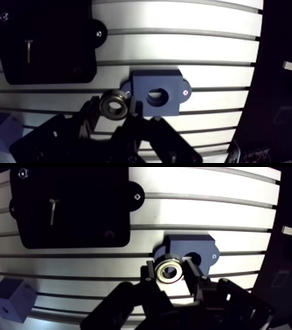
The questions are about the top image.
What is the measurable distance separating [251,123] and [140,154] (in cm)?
175.9

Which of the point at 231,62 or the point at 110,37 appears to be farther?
the point at 231,62

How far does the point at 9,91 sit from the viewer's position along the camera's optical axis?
28.6 centimetres

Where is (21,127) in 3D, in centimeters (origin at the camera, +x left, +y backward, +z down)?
(30.7, -32.2, 10.3)

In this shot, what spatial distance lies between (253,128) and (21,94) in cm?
211.3

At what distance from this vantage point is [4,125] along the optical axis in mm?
278

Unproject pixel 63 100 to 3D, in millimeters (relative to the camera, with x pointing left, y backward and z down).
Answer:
(155, -291, 28)

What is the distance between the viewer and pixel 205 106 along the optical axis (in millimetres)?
299

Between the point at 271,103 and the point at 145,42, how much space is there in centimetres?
190.4

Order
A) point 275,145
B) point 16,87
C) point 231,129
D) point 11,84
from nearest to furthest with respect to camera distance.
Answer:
point 11,84 → point 16,87 → point 231,129 → point 275,145

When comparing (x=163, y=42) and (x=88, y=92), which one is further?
(x=88, y=92)

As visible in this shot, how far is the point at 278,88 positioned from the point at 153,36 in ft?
6.103

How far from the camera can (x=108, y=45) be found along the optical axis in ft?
0.813

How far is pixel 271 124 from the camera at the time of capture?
5.306 feet

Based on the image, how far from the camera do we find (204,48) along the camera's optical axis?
0.249 metres

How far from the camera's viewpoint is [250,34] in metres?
0.234

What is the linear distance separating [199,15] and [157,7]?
6.5 cm

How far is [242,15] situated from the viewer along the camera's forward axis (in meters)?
0.220

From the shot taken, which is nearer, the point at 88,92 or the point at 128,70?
the point at 128,70

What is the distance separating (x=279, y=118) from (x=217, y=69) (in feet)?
7.004

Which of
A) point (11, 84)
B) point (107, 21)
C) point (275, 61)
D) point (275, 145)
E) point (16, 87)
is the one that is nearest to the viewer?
point (107, 21)

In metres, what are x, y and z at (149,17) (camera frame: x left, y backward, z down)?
(-0.007, -0.228, -0.100)

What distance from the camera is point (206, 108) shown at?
30.1cm
